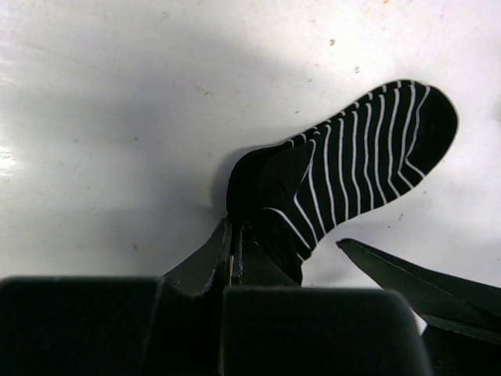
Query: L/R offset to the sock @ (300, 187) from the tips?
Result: 1.4 inches right
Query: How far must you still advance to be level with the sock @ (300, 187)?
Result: 1.4 inches
